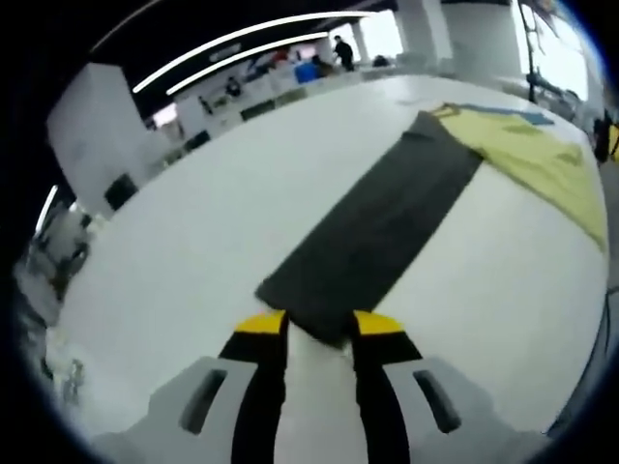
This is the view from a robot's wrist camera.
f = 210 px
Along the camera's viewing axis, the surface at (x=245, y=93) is 179 cm out.
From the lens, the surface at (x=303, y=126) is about 48 cm away.
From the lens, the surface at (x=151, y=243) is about 29 cm away.
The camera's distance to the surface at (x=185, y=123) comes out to 164 cm.
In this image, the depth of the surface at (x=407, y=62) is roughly 201 cm.
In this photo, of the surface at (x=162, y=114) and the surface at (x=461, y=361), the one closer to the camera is the surface at (x=461, y=361).
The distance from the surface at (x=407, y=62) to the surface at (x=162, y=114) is 481 cm.
